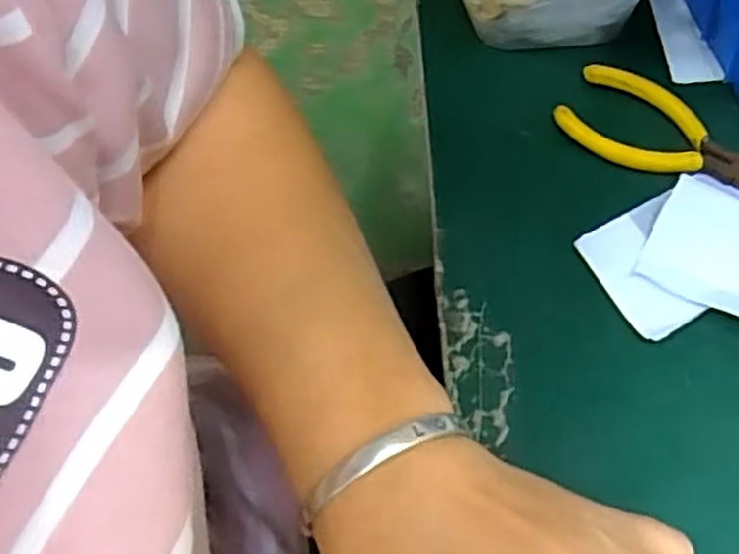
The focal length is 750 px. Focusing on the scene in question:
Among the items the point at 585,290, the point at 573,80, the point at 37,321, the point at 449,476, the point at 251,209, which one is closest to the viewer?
the point at 37,321

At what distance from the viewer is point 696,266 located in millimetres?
286

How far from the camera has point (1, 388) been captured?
17.6 centimetres

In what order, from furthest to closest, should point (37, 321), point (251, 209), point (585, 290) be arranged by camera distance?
point (585, 290) > point (251, 209) > point (37, 321)

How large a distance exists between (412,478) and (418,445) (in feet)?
0.04

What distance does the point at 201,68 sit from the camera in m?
0.27

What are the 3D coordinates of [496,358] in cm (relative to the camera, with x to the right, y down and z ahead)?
(4.9, 3.1, 29.0)

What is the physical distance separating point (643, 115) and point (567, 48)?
0.188 feet

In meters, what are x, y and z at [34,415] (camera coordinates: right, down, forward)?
(-0.069, 0.028, 0.182)

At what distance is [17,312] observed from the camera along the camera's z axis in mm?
174

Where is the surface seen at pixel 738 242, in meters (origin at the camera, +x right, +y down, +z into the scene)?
(0.149, -0.013, 0.286)

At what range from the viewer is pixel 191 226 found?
0.27 m

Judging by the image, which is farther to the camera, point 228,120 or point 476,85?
point 476,85

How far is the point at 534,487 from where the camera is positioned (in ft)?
0.76

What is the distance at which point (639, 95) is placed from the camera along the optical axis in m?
0.33

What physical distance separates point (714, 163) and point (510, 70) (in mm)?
112

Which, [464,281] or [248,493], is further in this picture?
[248,493]

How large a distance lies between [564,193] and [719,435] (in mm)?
114

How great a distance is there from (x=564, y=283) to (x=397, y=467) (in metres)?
0.11

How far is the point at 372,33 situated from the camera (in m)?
1.47

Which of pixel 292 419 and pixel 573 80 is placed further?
pixel 573 80

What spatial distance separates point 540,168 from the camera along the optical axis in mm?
325
